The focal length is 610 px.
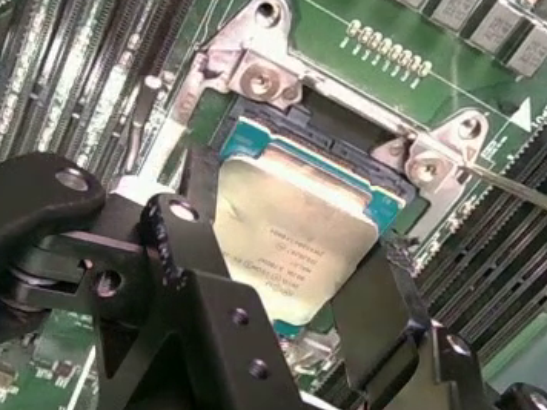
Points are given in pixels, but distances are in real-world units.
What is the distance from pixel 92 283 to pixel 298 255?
0.059 metres

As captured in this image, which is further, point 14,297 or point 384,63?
point 384,63

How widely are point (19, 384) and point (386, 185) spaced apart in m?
0.135

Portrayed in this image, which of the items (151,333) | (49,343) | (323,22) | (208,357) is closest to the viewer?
(208,357)

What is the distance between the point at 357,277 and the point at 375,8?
2.45 inches

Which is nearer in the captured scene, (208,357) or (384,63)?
(208,357)

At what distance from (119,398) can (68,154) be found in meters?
0.073

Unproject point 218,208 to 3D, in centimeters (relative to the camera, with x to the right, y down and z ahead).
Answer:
(-1.3, 0.1, 14.6)

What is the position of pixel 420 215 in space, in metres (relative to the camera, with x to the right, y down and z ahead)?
(0.039, 0.003, 0.163)

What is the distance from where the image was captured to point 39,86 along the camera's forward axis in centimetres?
14.2

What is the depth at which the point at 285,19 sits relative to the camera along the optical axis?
13.7 cm

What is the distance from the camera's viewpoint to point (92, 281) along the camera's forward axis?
0.104 m

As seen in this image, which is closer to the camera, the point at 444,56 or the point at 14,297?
the point at 14,297

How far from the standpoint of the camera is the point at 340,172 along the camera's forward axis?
0.147 m

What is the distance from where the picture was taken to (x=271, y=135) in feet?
0.473

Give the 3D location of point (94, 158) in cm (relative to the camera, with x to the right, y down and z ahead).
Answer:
(-4.5, -1.1, 15.2)

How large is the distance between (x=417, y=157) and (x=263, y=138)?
38mm

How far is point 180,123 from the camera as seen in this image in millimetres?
148

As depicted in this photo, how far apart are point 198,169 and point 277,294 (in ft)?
0.137

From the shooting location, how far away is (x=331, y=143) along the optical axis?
0.150m

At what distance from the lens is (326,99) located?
14.6cm

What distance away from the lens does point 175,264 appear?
9.3 cm

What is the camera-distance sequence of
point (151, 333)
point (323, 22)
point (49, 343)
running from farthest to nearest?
point (49, 343) → point (323, 22) → point (151, 333)
